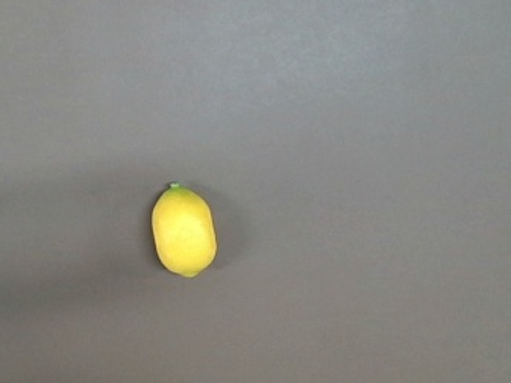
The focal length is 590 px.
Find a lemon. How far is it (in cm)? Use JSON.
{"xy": [184, 229], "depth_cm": 54.0}
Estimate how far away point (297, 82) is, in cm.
58.4
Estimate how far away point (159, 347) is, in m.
0.625
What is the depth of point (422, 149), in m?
0.597
